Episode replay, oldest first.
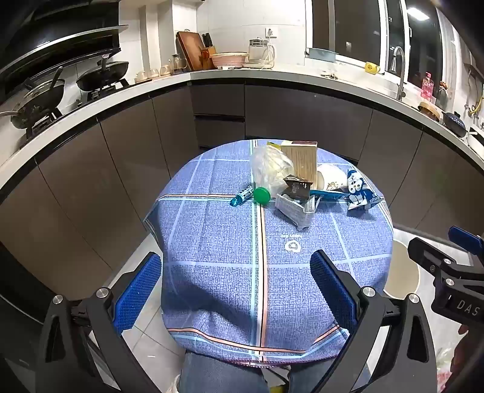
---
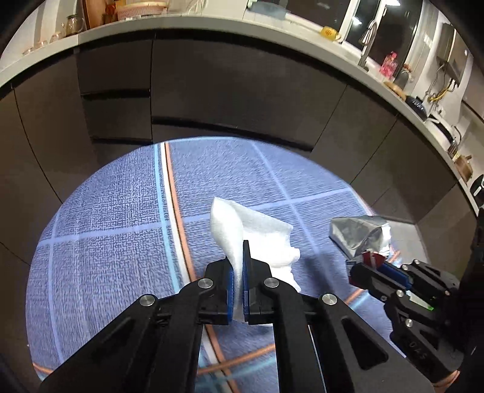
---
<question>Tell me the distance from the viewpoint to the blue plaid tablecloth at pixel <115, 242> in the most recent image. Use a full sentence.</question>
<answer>The distance between the lens and the blue plaid tablecloth at pixel <115, 242> in the most recent image is 15.9 cm.</answer>
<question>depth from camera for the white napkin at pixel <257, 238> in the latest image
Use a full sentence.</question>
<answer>The white napkin at pixel <257, 238> in the latest image is at a depth of 11.9 cm.</answer>
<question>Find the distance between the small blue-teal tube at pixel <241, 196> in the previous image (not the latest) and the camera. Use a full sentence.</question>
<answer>Seen from the camera, the small blue-teal tube at pixel <241, 196> in the previous image (not the latest) lies at a depth of 37.1 cm.</answer>
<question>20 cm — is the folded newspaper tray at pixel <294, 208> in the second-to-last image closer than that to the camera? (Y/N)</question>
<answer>N.</answer>
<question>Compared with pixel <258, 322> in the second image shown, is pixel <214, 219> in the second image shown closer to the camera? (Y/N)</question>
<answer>N.</answer>
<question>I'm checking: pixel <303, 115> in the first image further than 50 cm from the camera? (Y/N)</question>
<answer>Y.</answer>
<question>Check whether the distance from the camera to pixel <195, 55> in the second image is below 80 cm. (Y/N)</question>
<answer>Y.</answer>
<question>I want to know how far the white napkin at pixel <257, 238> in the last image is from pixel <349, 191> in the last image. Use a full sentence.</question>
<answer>distance from the white napkin at pixel <257, 238> in the last image to pixel <349, 191> in the last image is roughly 26.6 cm</answer>
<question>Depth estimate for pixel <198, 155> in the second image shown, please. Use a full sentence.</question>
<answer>From where the picture was taken, pixel <198, 155> in the second image shown is about 26.1 cm away.</answer>
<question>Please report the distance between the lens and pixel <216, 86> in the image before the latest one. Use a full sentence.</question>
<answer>The depth of pixel <216, 86> in the image before the latest one is 89.4 cm.</answer>
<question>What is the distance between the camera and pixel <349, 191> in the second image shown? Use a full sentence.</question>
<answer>The range from the camera to pixel <349, 191> in the second image shown is 29.7 cm.</answer>
